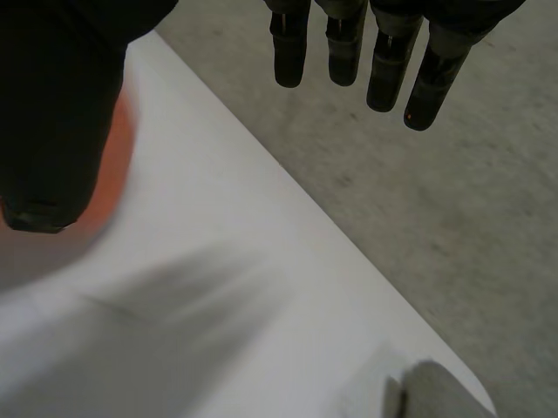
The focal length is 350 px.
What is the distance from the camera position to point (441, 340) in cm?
60.7

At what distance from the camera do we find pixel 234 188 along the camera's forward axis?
459mm

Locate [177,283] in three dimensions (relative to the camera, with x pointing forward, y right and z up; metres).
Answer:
(0.267, -0.077, -0.060)

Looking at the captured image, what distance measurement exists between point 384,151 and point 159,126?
0.393 metres

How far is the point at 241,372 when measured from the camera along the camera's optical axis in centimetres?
24.8

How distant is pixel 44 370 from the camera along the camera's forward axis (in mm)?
166

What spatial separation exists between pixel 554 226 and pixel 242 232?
1.619 ft

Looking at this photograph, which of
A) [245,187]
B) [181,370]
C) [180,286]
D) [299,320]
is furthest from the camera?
[245,187]

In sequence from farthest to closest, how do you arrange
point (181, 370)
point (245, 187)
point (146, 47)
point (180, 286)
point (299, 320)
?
point (146, 47), point (245, 187), point (299, 320), point (180, 286), point (181, 370)

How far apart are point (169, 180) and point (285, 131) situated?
38.0cm

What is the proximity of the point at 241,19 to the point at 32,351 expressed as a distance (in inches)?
28.01

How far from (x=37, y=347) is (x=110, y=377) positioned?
4.0cm

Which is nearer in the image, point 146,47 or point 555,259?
point 555,259

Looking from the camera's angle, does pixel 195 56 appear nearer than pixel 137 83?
No

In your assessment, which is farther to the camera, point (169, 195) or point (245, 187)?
point (245, 187)

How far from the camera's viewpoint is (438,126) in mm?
583

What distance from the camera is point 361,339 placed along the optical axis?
0.402 m

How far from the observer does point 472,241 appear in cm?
58.0

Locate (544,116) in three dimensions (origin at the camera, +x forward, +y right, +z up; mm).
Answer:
(521, 412, 138)

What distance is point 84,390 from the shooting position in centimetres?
17.2

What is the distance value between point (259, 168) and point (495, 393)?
1.849 ft

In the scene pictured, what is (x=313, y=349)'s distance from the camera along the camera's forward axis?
0.325 metres

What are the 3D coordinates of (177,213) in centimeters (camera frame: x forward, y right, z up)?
(33.1, -9.5, -0.7)
